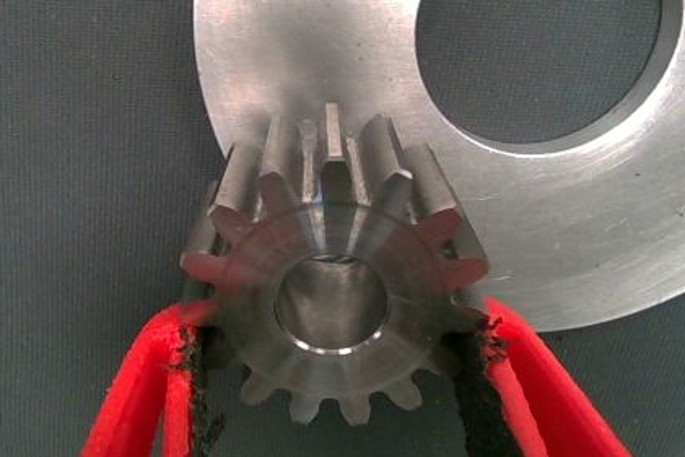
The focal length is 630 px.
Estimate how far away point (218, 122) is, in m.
0.13
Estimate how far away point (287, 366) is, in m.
0.09
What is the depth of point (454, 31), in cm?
12.8
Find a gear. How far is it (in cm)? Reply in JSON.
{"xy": [334, 246], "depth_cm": 8.0}
